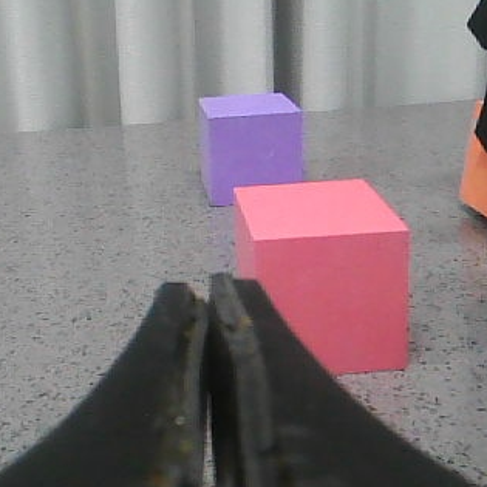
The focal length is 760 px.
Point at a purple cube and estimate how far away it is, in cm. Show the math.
Position in the image: (251, 132)
Edges: (201, 151), (300, 146)
Apparent size = sqrt((300 - 201)^2 + (151 - 146)^2) = 99 px
Real size ≈ 6.4 cm
Depth = focal length * real size / apparent size = 760 * 6.4 / 99 = 49.1 cm
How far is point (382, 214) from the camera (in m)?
0.30
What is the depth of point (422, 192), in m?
0.50
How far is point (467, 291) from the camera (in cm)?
36.6
